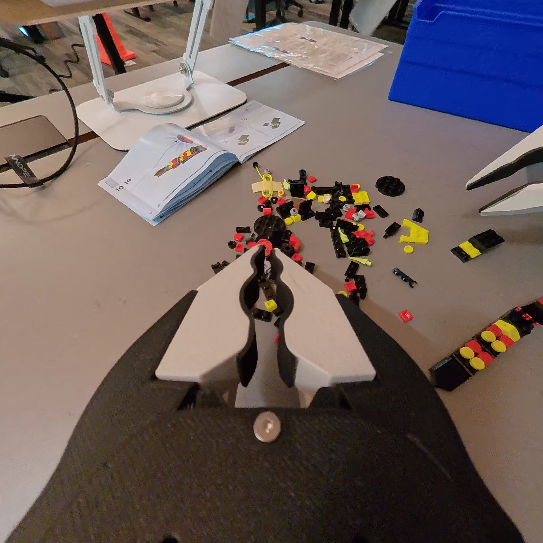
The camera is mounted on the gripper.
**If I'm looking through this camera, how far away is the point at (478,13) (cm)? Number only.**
38.3

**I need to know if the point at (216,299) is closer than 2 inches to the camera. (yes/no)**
No.

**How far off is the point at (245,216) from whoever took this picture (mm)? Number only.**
240

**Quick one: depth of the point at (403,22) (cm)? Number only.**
292.2

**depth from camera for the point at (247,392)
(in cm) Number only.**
15.5

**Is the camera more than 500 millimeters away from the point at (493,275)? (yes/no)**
No.

